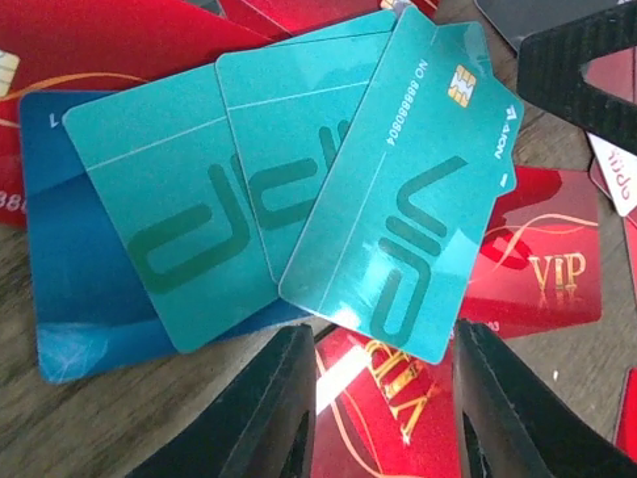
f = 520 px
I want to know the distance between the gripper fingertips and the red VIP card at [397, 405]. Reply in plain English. The distance from the fingertips to the red VIP card at [397, 405] is 1.8 inches.
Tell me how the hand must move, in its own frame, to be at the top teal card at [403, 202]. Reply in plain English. In gripper coordinates, the offset from the fingertips to the top teal card at [403, 202] is 0.2 inches to the right, 0.2 inches up and 1.9 inches forward.
